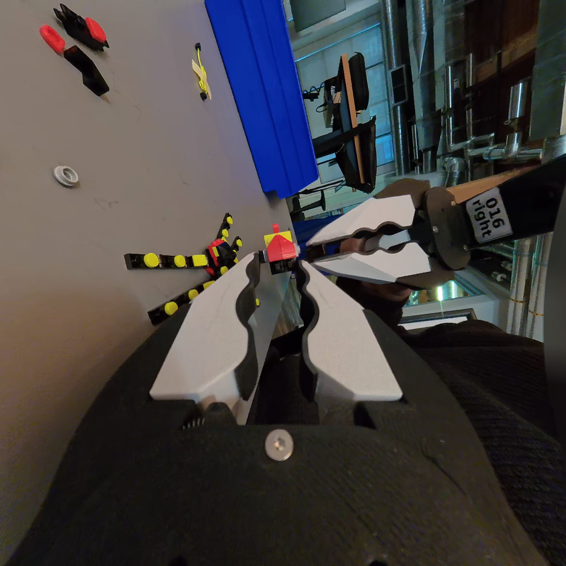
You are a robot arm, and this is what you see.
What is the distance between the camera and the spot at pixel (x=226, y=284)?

10.7 cm

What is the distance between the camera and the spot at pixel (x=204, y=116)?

25.5 cm

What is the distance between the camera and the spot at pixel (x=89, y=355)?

9.8 cm

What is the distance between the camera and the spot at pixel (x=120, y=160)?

13.3 cm

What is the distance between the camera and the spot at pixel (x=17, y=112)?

9.1 cm

